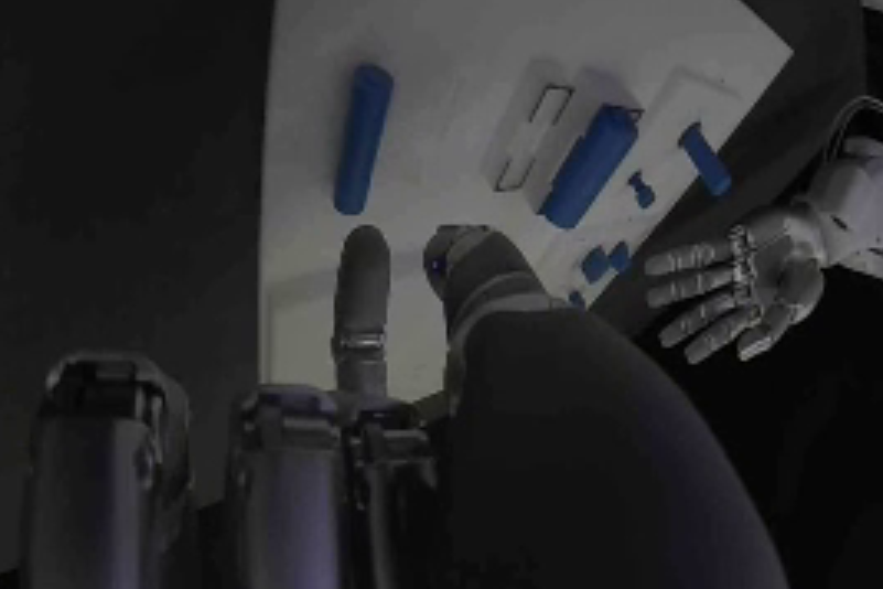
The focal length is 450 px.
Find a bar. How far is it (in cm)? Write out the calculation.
Pixel: (365, 130)
Edge pixels: (345, 214), (376, 68)
Size in pixels = sqrt((376 - 345)^2 + (214 - 68)^2) = 149 px
Physical size: about 4.8 cm
Depth = focal length * physical size / size in pixels = 450 * 4.8 / 149 = 14.5 cm
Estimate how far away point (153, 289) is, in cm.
17.0
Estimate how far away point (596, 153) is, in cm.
20.5
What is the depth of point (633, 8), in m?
0.171
